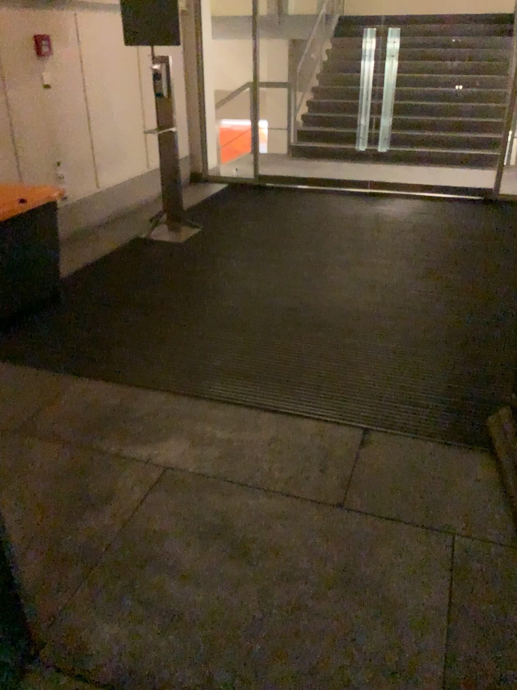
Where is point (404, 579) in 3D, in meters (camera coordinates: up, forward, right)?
(-0.72, 1.72, 0.44)

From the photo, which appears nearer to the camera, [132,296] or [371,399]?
[371,399]

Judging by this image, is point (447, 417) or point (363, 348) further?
point (363, 348)

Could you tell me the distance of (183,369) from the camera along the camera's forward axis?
285 cm

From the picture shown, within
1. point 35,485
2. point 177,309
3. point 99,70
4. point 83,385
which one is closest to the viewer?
point 35,485

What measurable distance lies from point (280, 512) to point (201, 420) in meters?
0.63

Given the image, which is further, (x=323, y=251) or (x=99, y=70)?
(x=99, y=70)

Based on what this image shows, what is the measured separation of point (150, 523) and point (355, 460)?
0.80 meters

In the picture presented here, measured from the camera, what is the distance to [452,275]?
3.97 m

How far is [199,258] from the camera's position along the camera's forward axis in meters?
4.30

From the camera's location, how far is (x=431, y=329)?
10.6 feet

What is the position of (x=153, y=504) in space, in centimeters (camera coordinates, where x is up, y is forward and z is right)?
(-58, 201, -36)

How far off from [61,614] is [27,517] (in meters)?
0.44

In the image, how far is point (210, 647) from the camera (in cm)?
153

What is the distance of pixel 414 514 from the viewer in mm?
1952

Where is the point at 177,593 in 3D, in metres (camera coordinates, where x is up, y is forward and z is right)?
(-0.74, 1.68, -0.23)

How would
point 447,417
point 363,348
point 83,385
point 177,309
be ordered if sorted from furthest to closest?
point 177,309 > point 363,348 > point 83,385 > point 447,417

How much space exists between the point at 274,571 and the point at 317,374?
3.94 feet

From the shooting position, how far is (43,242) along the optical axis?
3.24 meters

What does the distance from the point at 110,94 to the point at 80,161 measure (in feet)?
2.36

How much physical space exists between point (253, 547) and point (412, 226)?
3.79m

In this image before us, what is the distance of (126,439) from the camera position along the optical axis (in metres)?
2.34

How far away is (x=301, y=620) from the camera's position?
1.60 meters
